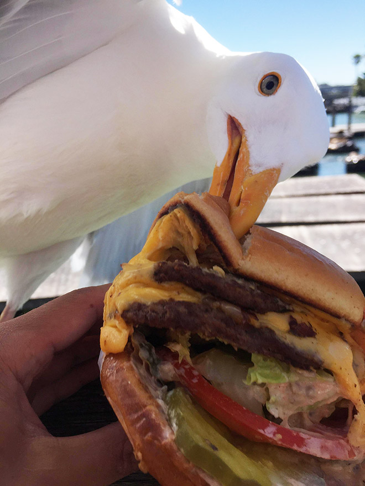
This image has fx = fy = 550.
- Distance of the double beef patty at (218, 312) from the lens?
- approx. 0.235 m
